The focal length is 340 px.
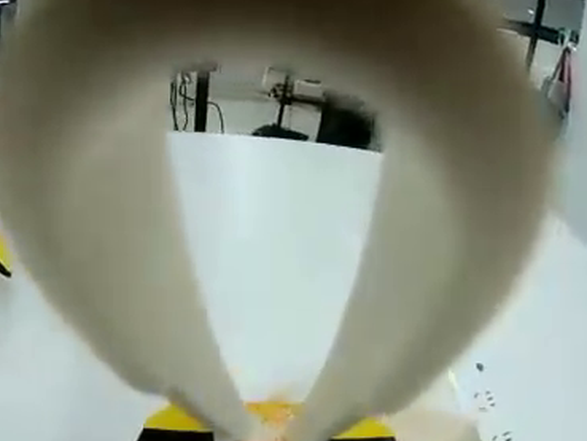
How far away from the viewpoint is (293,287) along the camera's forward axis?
29.9 centimetres

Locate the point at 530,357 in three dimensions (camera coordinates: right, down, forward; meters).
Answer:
(0.256, 0.136, 0.269)

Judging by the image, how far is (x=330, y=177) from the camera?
1.707 ft

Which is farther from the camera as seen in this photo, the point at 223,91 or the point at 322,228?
the point at 223,91

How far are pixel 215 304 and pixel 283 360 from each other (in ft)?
0.24

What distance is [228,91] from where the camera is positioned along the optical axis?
335.8cm

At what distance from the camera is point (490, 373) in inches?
9.68

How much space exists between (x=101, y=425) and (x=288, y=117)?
10.695 ft

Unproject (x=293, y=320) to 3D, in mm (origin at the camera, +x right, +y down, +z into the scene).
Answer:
(1, 81, 264)

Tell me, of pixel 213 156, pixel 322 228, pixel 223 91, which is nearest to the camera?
pixel 322 228

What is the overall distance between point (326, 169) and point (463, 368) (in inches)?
14.85

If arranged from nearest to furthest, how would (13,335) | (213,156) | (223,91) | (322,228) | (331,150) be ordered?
(13,335) < (322,228) < (213,156) < (331,150) < (223,91)

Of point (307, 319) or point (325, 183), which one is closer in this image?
point (307, 319)

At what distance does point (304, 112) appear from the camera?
131.88 inches

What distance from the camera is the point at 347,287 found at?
1.026ft

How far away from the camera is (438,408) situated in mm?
189

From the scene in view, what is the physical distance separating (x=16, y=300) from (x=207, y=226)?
0.21 meters

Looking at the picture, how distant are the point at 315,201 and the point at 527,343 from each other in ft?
1.05

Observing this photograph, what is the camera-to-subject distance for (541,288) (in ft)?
1.25

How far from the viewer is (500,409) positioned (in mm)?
212

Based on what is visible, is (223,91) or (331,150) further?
(223,91)

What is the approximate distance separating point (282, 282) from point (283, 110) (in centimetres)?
318.6

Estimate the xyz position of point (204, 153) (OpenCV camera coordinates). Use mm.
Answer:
(-140, -108, 516)
